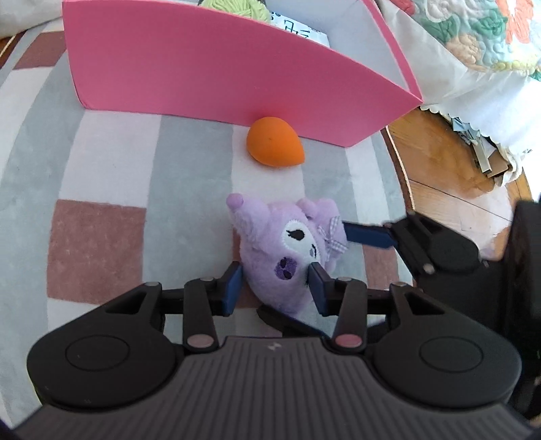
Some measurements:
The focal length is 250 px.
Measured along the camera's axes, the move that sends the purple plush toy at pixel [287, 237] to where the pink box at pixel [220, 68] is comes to 0.044 meters left, 0.111 meters up and 0.002 meters forward.
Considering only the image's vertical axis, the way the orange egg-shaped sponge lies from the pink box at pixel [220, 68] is down.
